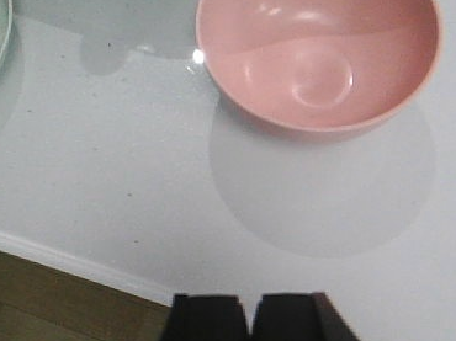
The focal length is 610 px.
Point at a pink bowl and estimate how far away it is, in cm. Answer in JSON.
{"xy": [318, 25], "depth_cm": 38.0}
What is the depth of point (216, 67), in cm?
34.1
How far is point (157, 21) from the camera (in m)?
0.41
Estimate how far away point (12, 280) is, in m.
1.14
